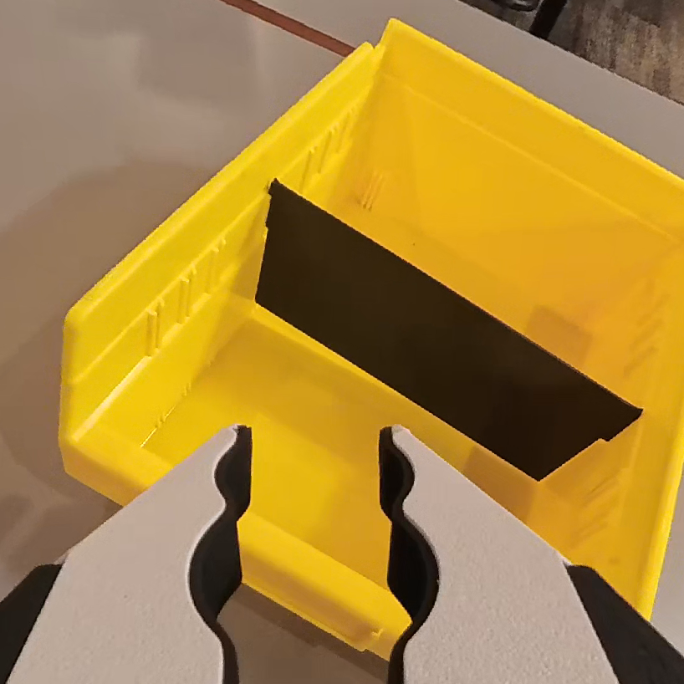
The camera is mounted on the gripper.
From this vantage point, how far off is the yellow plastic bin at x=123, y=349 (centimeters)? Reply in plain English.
The yellow plastic bin at x=123, y=349 lies at roughly 25.6 centimeters from the camera.
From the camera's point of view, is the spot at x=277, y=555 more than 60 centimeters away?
no
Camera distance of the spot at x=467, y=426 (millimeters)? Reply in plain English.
The z-distance from the camera to the spot at x=467, y=426 is 365 millimeters.
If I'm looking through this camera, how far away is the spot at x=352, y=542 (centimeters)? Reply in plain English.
From where the picture was taken, the spot at x=352, y=542 is about 30.6 centimeters away.
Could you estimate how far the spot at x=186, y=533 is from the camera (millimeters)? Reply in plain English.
The distance from the camera to the spot at x=186, y=533 is 96 millimeters.
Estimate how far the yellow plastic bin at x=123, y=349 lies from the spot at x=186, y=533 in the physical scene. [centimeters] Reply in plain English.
The actual distance between the spot at x=186, y=533 and the yellow plastic bin at x=123, y=349 is close to 17.3 centimeters.
